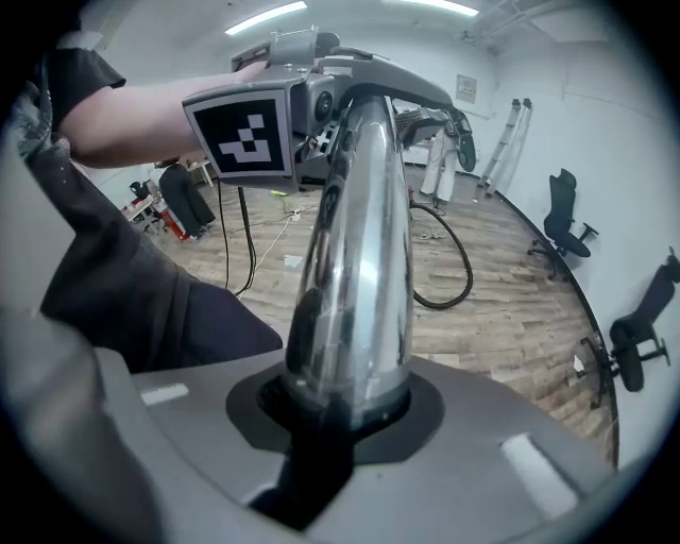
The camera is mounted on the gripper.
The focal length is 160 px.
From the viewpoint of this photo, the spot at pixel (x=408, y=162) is 3.29 m away.
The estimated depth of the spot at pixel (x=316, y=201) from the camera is 2.16 m.
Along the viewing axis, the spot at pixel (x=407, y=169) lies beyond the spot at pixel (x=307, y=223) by 1.34 m.
